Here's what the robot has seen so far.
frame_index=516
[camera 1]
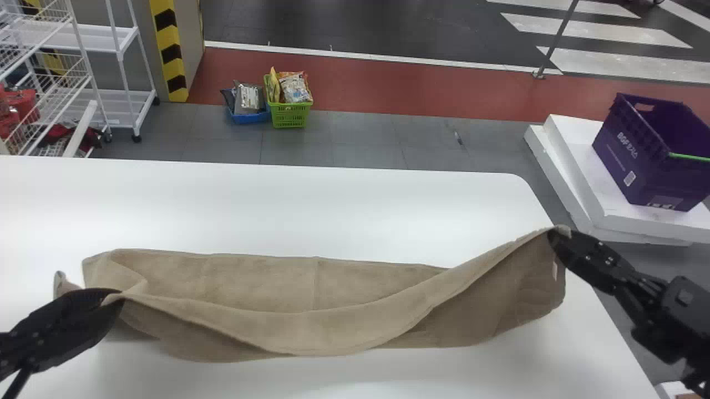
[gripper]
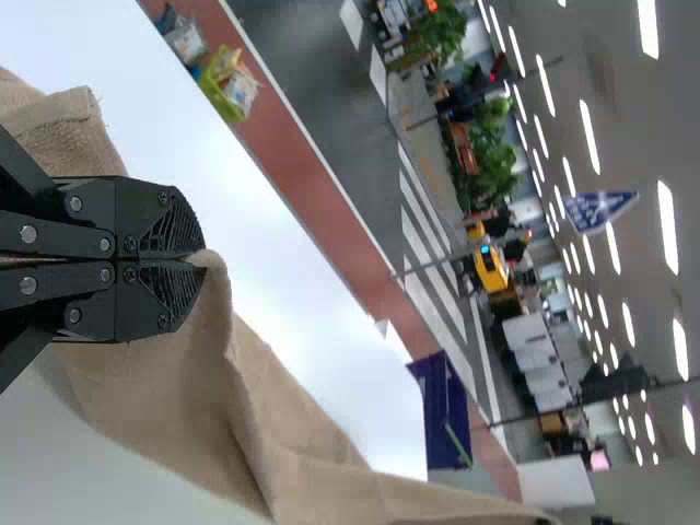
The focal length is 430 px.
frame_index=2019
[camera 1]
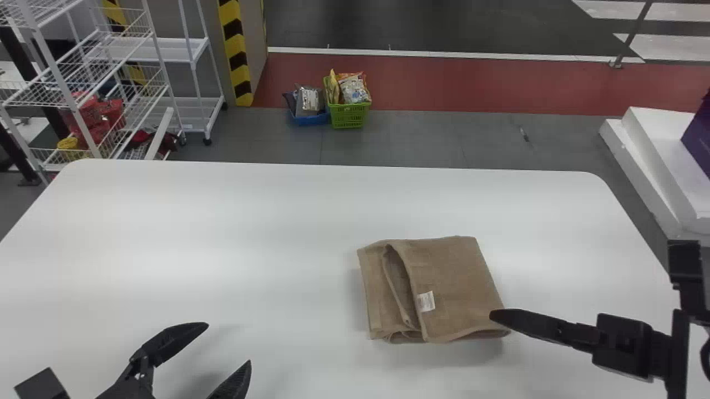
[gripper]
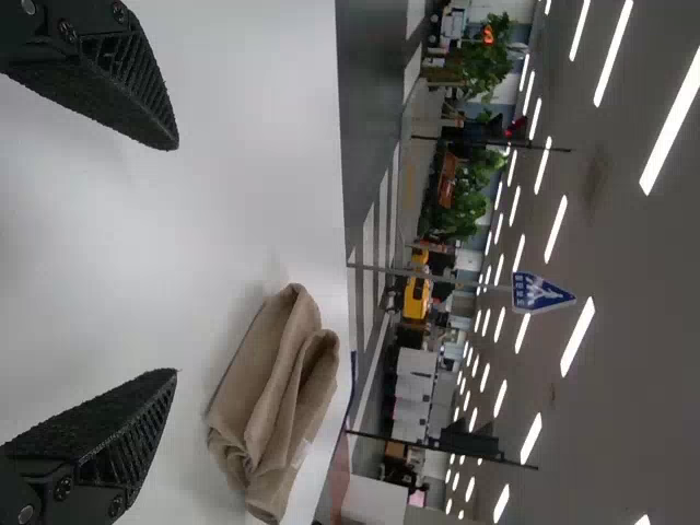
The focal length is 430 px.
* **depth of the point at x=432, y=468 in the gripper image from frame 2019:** 9.85 meters.
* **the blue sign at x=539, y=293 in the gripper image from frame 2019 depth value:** 3.42 meters.
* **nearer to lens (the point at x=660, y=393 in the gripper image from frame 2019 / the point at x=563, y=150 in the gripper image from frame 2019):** The point at x=660, y=393 in the gripper image from frame 2019.
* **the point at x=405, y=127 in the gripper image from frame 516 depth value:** 6.98 meters.
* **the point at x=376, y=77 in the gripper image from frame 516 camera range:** 6.87 meters.
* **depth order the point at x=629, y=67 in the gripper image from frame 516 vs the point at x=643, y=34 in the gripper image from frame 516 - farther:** The point at x=629, y=67 in the gripper image from frame 516.
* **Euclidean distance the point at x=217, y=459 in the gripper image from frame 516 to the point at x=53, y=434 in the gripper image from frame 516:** 0.14 meters.
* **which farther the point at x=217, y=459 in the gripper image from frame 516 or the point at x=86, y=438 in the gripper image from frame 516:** The point at x=217, y=459 in the gripper image from frame 516.
